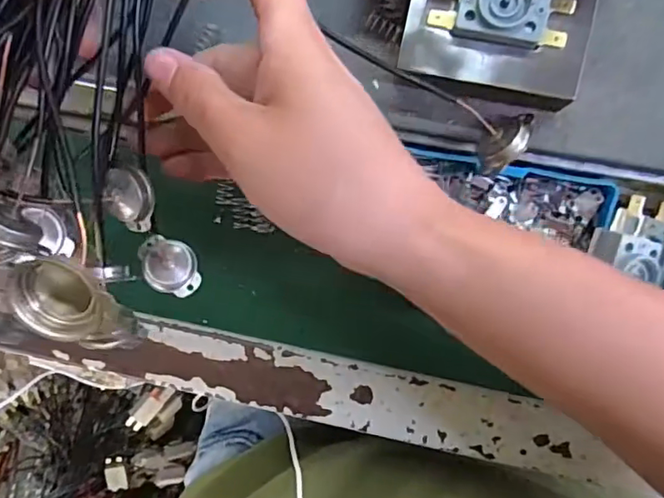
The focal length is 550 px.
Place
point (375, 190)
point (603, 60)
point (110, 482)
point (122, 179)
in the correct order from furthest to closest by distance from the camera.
1. point (110, 482)
2. point (603, 60)
3. point (122, 179)
4. point (375, 190)

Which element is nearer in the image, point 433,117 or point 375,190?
point 375,190

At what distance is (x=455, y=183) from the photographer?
0.296 meters

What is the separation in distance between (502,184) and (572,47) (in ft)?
0.247

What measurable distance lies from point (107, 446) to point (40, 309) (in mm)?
701

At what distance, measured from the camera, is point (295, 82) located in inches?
7.27

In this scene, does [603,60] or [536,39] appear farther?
[603,60]

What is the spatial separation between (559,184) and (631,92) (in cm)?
5.3

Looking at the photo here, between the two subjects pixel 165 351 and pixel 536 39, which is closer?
pixel 536 39

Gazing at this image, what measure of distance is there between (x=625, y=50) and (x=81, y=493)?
84.3 cm

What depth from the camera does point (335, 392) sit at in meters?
0.320

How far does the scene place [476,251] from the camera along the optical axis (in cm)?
17.8

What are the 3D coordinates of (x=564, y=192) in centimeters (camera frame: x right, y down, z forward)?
(11.9, -2.9, 28.8)

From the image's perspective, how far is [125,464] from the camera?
2.560 feet

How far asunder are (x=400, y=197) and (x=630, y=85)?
161 millimetres

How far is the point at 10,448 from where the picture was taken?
2.520ft

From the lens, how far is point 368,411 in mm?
319

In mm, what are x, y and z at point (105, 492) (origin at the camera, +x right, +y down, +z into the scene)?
(-328, 351, 791)

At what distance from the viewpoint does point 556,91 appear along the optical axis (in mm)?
248

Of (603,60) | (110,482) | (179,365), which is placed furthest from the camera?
(110,482)

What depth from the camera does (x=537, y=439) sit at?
0.315 meters

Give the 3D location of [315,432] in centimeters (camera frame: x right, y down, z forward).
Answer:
(-1.2, 12.4, 37.6)

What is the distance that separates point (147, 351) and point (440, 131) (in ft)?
0.695
